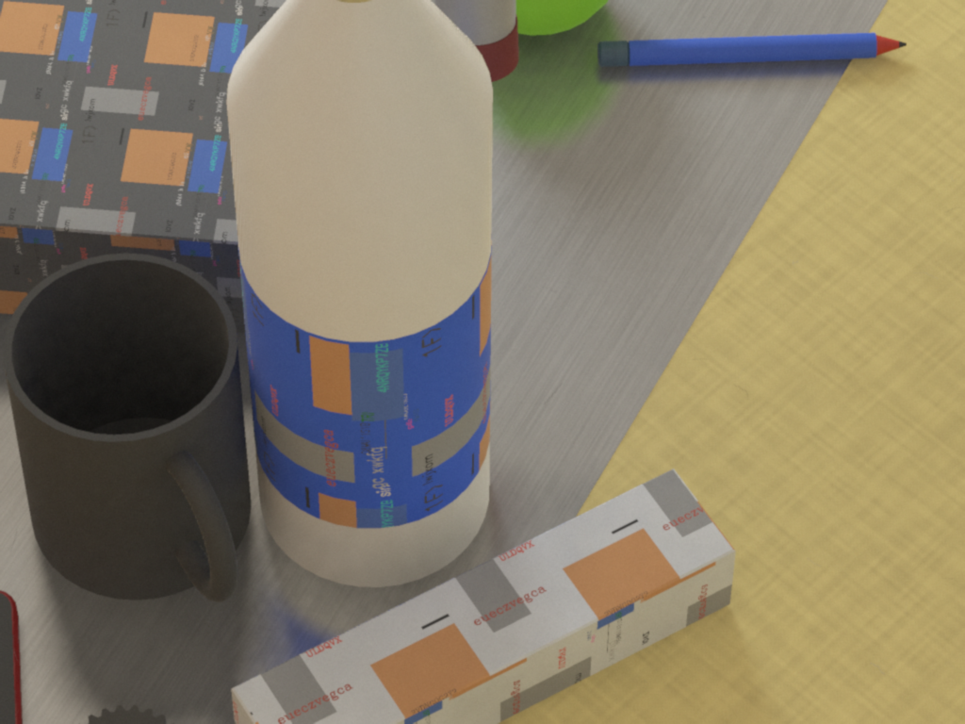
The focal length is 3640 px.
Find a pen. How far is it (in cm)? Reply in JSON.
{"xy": [744, 49], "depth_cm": 151.0}
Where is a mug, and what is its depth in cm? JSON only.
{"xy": [123, 379], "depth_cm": 138.4}
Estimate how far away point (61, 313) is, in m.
1.336
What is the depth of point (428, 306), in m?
1.233
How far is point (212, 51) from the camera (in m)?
1.444
